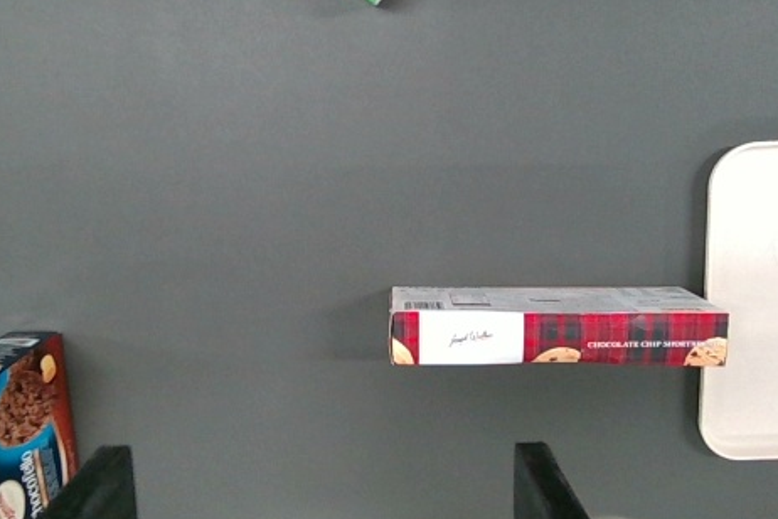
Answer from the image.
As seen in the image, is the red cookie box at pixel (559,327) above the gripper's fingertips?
yes
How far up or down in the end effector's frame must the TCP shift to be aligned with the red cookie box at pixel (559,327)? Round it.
down: 2 inches
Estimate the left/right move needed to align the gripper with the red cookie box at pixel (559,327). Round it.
right: 6 inches
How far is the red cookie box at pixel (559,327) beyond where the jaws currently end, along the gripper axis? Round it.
~11 inches
